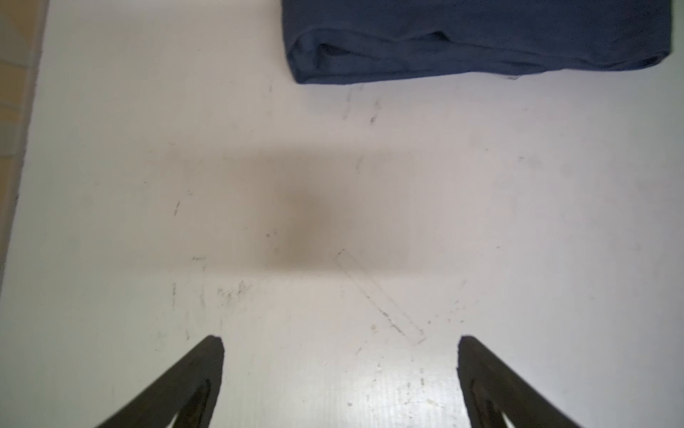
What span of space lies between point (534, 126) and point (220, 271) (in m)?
0.288

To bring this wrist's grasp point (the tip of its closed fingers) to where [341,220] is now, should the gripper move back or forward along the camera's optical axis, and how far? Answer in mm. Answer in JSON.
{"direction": "forward", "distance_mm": 103}

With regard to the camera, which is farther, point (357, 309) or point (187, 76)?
point (187, 76)

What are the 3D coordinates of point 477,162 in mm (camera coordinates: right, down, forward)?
(115, -40, 201)

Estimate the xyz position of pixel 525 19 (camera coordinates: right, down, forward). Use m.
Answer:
(0.153, -0.151, 0.198)

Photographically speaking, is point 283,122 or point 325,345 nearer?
point 325,345

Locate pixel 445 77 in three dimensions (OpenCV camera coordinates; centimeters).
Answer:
(9.3, -11.3, 21.2)

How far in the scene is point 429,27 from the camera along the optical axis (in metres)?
0.175

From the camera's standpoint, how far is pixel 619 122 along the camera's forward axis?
202 millimetres

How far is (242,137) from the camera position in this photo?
20.9cm

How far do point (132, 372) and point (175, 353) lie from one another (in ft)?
0.115

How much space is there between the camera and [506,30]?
19.1 cm

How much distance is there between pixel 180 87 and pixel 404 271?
250 mm

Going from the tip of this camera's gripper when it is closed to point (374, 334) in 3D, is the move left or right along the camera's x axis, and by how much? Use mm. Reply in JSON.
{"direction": "right", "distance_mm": 27}

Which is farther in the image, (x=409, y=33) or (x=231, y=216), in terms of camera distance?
(x=231, y=216)

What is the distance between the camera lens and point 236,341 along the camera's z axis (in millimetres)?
186

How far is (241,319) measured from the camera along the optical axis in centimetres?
18.9

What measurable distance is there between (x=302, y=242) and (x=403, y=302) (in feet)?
0.300

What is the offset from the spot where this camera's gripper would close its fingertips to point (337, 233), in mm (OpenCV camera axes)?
(-2, -36, 102)

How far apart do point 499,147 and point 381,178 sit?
10.3 centimetres

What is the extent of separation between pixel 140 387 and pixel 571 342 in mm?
331

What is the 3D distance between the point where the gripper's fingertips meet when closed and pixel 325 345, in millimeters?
101

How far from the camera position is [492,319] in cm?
18.3

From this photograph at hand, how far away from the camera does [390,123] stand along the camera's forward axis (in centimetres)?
20.7

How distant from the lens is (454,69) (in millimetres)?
206
